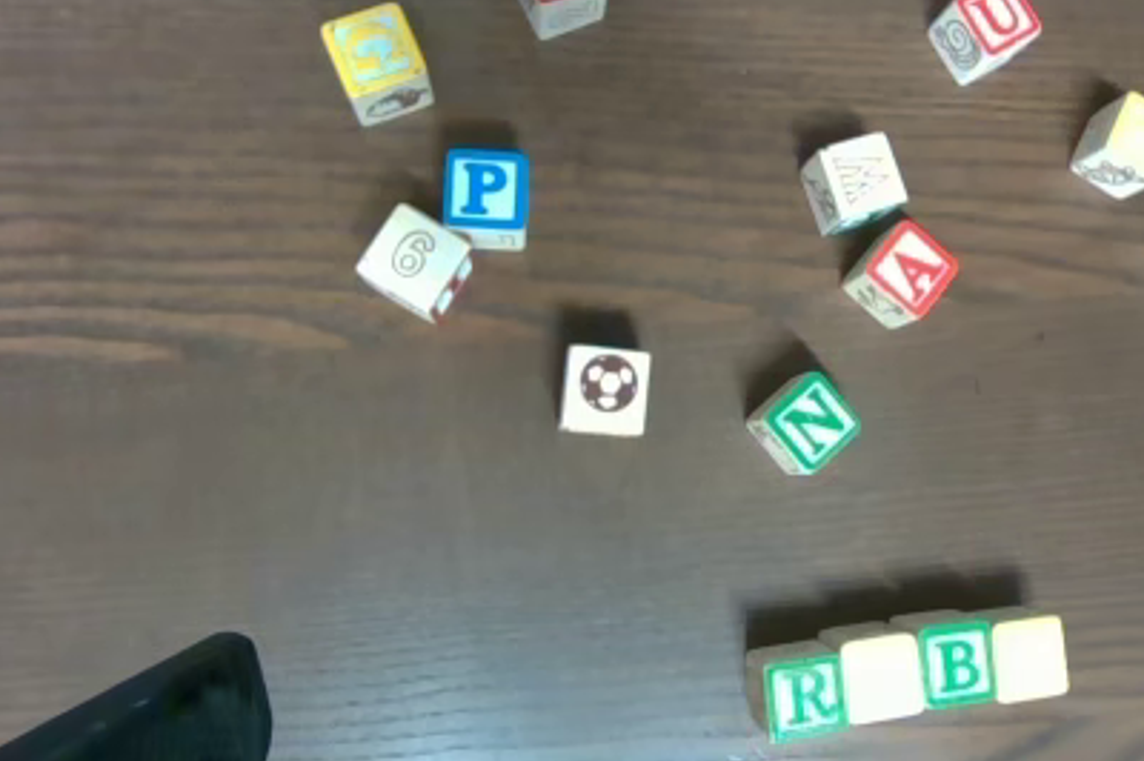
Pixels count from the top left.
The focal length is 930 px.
(1) Suppose this photo were printed on window glass so it reads correctly from indoors. Seen from outdoors, is the red-lettered cube located at (902, 278) to the left or right of the block located at (1131, 144)?
Solution: right
(2) Suppose a caption reads 'the red-lettered cube located at (902, 278) appears on the right side of the block located at (1131, 144)'. Is the caption correct?
Solution: no
